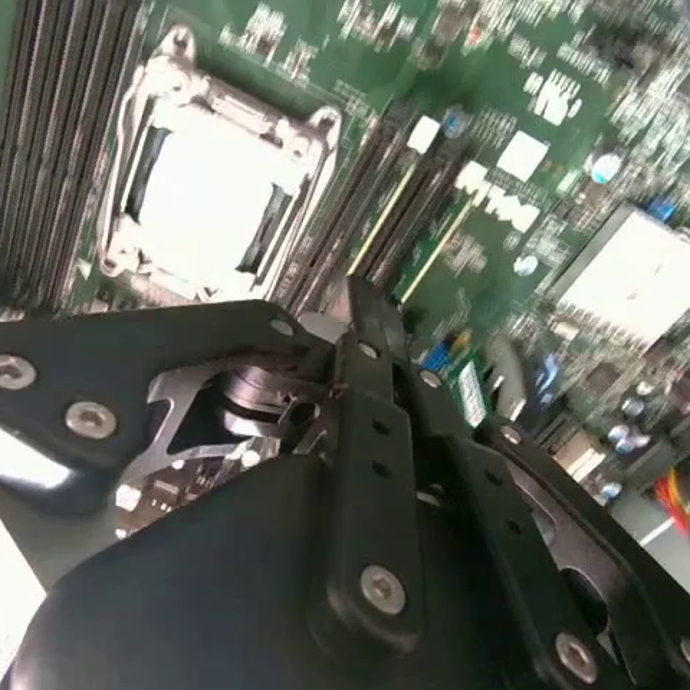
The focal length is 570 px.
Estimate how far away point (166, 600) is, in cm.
6.1
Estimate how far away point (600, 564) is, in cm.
10.0
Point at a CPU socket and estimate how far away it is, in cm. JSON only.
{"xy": [219, 178], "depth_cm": 20.9}
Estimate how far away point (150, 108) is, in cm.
20.0
